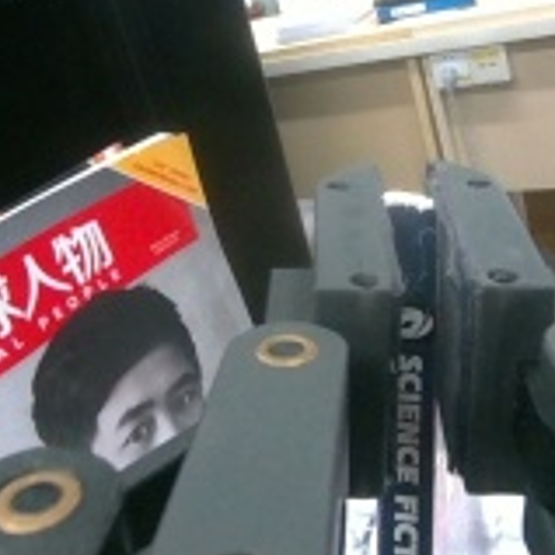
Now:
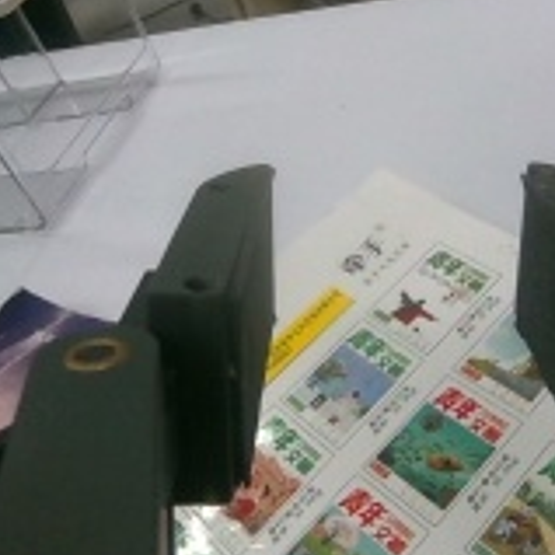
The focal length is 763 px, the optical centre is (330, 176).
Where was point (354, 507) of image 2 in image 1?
out of view
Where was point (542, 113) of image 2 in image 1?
out of view
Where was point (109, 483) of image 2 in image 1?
on the gripper
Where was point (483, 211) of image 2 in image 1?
out of view
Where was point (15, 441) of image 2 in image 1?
on the gripper
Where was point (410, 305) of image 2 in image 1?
out of view
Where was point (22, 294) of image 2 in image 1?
out of view
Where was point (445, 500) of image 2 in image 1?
out of view
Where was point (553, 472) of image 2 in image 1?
out of view
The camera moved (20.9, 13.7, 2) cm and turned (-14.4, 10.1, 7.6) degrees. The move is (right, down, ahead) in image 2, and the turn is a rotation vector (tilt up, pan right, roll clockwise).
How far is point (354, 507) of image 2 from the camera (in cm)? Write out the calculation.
Match in image 1: out of view, so can't triangulate
Estimated depth ≈ 18.6 cm
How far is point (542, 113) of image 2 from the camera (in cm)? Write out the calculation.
Match in image 1: out of view, so can't triangulate
Estimated depth ≈ 32.6 cm
